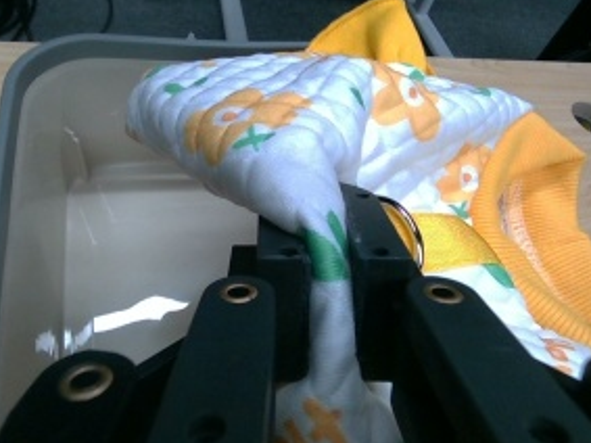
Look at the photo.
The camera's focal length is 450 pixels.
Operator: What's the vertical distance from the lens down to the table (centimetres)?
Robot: 23.1 centimeters
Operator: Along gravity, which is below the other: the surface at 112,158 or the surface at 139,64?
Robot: the surface at 112,158
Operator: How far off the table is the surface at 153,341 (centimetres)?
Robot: 0.0 centimeters
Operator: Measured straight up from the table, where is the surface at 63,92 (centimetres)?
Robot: 6.6 centimeters
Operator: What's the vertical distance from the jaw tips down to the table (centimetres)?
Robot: 13.9 centimeters
